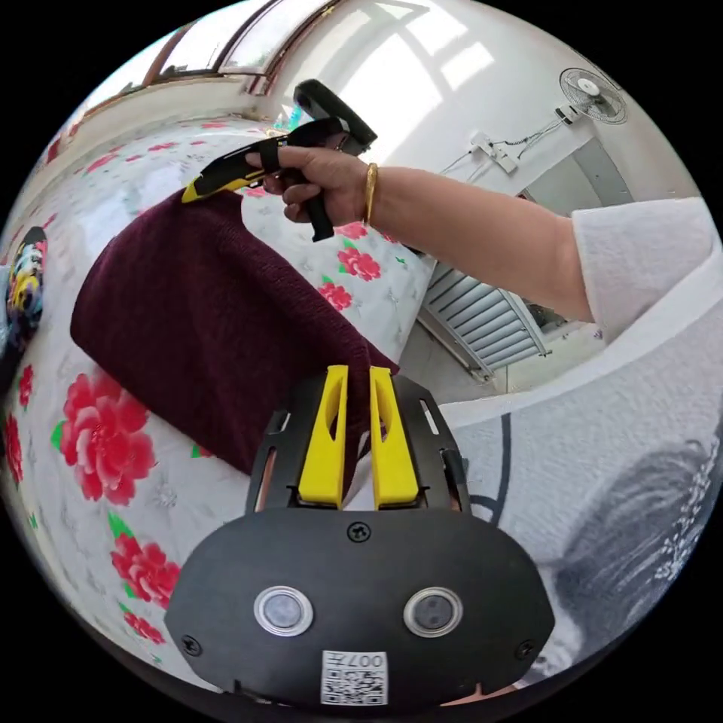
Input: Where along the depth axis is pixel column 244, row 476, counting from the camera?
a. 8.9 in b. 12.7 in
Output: a. 8.9 in
